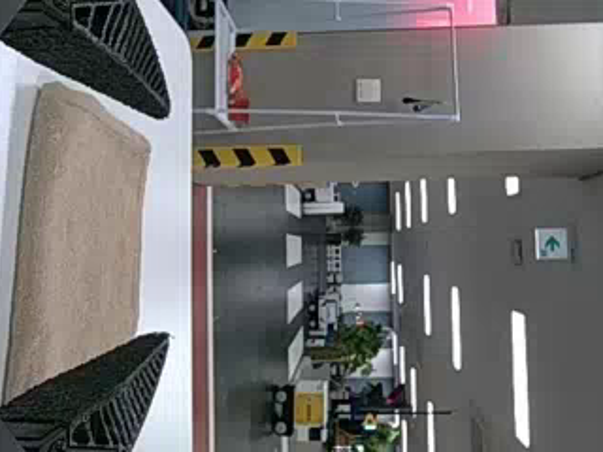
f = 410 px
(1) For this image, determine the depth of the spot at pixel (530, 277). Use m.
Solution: approximately 3.56 metres
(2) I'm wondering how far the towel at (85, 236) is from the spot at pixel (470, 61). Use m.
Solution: approximately 2.15 metres
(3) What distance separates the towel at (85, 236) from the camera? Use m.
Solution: approximately 0.40 metres
